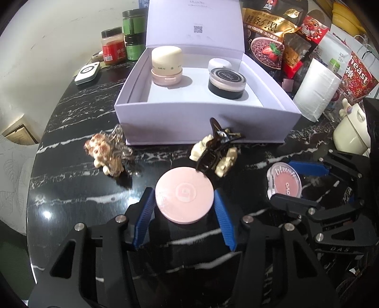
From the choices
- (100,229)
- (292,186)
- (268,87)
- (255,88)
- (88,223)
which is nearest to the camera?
(100,229)

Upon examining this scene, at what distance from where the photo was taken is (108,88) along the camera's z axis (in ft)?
0.814

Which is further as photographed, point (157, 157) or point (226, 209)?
point (157, 157)

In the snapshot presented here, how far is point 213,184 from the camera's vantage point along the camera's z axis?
0.481 ft

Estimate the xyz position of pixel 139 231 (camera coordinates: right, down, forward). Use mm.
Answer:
(-25, 44, 70)

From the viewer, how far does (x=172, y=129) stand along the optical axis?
15.3 cm

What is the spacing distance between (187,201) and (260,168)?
0.340 ft

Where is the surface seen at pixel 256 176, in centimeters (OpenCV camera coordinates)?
(8.3, 2.9, 15.3)

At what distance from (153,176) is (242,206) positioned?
0.098 metres

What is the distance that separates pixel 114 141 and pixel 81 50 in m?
0.499

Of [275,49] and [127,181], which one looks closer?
[127,181]

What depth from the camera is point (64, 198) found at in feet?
0.401

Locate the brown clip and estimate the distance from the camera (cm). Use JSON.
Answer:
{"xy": [214, 152], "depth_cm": 12.1}

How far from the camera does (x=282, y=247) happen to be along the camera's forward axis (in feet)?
0.167

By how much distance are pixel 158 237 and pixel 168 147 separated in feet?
0.333

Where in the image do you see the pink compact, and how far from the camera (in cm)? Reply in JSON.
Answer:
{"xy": [185, 194], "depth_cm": 11.5}

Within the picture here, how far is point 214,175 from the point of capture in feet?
0.495

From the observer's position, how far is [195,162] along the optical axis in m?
0.161

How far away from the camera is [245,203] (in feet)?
0.443

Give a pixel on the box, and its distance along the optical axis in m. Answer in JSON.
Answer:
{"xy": [203, 123], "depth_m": 0.149}
